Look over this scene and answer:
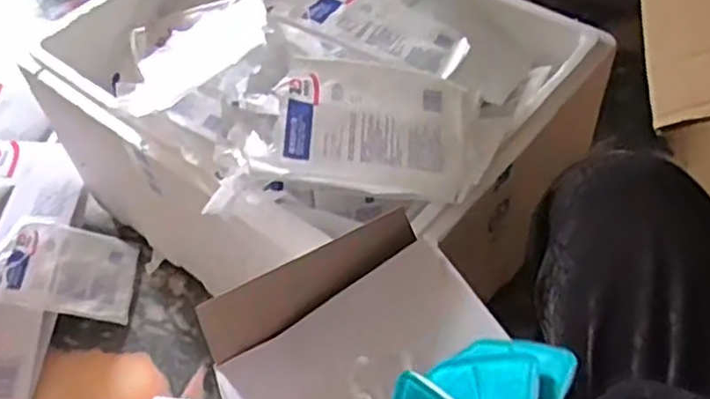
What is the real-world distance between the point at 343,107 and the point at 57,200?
22.78 inches

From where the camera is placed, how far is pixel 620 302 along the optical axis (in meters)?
0.423

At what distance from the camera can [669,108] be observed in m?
0.467

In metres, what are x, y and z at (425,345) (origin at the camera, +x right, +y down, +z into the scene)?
(0.048, 0.100, 0.474)

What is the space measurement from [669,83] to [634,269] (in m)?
0.138

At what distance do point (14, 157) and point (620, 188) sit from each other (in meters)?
0.926

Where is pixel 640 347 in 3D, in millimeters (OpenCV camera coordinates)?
(169, 87, 410)

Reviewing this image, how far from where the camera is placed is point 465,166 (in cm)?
62.0

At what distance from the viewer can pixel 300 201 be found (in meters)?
0.676

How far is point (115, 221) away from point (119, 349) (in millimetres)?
209

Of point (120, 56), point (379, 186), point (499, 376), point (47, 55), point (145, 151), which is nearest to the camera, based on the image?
point (499, 376)

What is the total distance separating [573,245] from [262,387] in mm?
234

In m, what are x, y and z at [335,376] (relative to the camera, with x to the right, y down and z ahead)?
(-0.013, 0.122, 0.475)

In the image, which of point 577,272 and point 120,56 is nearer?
point 577,272

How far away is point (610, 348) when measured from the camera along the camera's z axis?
16.73 inches

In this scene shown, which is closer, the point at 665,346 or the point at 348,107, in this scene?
the point at 665,346

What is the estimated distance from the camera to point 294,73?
24.78 inches

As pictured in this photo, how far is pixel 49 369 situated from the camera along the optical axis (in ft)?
2.982

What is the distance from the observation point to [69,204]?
1.003m

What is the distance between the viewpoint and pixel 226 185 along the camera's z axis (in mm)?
642

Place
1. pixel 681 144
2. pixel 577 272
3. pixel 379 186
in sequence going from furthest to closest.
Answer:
pixel 681 144
pixel 379 186
pixel 577 272

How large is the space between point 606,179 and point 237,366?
11.17 inches

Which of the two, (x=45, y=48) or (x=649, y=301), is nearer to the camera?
(x=649, y=301)
